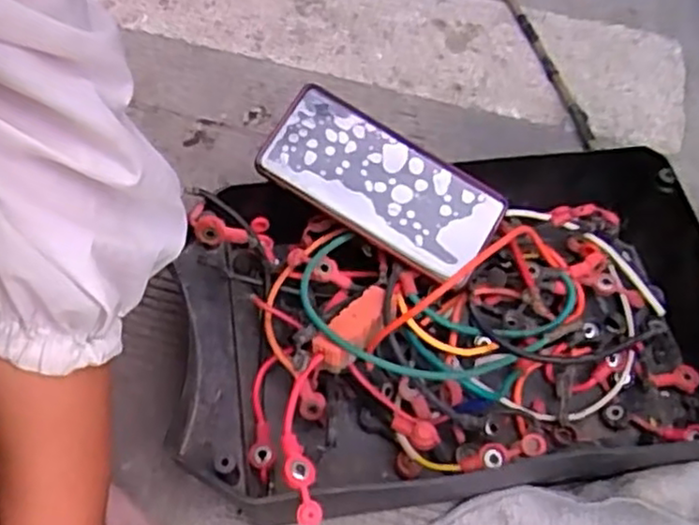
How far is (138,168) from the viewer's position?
0.845 ft

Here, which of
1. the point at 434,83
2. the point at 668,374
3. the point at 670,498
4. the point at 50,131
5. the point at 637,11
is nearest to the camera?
the point at 50,131

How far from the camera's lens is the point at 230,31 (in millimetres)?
669

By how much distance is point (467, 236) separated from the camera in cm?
49.2

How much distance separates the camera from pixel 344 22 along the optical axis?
2.306 feet

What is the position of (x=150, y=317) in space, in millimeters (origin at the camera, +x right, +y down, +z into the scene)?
(-146, 40, 525)

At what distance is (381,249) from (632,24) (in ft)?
1.448

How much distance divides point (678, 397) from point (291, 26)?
0.457 meters

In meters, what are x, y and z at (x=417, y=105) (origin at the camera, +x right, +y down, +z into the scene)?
(0.060, -0.140, 0.647)

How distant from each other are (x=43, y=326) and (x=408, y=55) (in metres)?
0.504

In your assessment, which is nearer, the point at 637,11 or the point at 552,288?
the point at 552,288

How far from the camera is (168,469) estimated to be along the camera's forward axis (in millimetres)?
466

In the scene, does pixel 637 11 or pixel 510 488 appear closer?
pixel 510 488

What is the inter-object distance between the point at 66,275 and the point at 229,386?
22.0 centimetres

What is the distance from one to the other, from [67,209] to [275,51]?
0.452 m

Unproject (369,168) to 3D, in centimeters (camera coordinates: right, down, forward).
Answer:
(1.4, -6.5, 49.9)

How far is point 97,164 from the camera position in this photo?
0.820 feet

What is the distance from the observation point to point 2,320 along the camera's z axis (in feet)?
0.815

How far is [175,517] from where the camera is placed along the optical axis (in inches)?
17.98

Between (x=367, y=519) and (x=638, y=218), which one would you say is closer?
(x=367, y=519)

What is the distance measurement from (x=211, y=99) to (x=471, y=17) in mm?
274

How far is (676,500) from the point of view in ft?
1.460

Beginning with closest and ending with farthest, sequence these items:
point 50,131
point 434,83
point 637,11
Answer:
point 50,131 < point 434,83 < point 637,11
